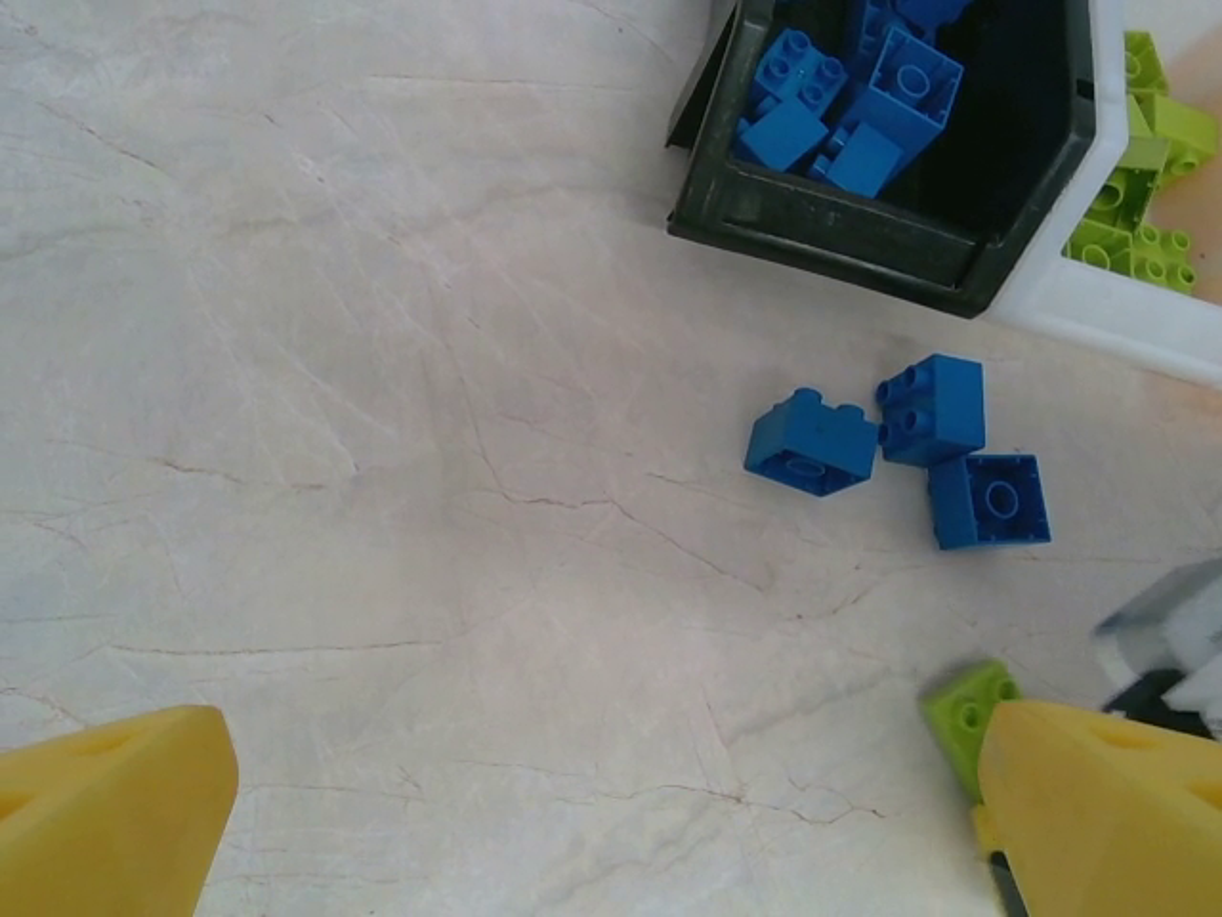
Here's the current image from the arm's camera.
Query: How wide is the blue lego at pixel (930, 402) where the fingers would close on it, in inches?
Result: 1.4
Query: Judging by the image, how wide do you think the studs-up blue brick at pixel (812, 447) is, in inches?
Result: 1.6
